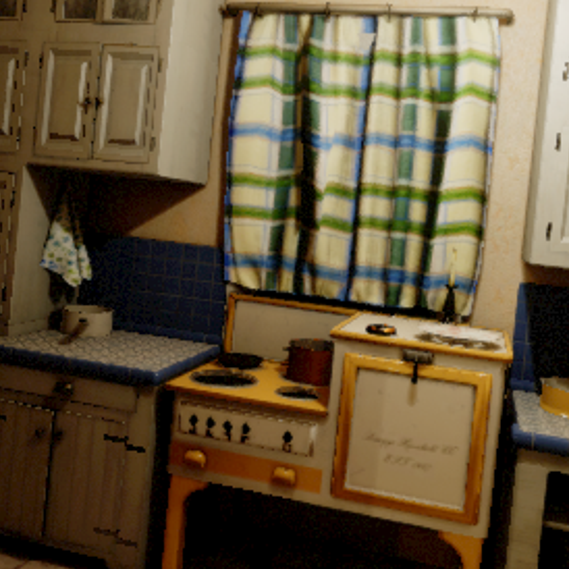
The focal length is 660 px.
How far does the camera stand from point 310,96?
282 cm

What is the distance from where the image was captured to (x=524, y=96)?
269 centimetres

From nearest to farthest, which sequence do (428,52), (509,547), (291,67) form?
(509,547) → (428,52) → (291,67)

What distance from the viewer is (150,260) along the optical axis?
3209mm

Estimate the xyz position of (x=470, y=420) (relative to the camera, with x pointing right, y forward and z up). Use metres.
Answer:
(0.63, 2.23, -0.44)

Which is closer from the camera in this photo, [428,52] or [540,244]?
[540,244]

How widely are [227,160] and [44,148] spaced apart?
2.53 ft

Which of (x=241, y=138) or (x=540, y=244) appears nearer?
(x=540, y=244)

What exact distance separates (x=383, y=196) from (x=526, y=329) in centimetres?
82

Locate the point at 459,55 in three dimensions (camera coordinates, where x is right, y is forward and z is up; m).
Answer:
(0.73, 2.64, 0.96)

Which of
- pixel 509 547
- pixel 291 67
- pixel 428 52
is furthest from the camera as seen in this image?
pixel 291 67

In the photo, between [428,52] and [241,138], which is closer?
[428,52]

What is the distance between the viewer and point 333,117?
9.21ft

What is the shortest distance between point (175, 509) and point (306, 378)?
0.68m

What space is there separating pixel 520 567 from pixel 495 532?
0.66 metres

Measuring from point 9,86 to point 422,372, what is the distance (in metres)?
2.07

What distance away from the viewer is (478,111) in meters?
2.64

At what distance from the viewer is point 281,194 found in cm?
298

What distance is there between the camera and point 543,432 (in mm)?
2190

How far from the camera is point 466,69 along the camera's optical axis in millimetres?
2614

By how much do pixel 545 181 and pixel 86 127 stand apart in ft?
5.91

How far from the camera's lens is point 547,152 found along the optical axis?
2241mm

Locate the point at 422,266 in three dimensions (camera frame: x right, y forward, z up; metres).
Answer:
(0.60, 2.82, 0.09)
